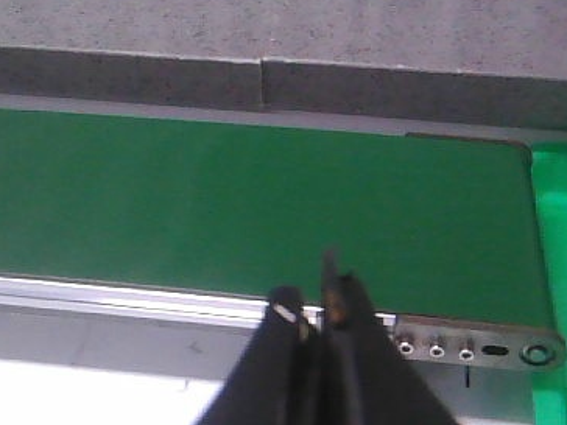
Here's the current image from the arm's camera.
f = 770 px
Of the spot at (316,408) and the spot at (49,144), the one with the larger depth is the spot at (49,144).
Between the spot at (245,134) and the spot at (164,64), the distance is 3 in.
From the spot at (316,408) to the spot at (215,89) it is 18 in.
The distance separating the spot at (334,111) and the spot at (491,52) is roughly 5 in.
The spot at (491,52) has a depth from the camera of 21 in.
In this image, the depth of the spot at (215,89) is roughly 21 in.
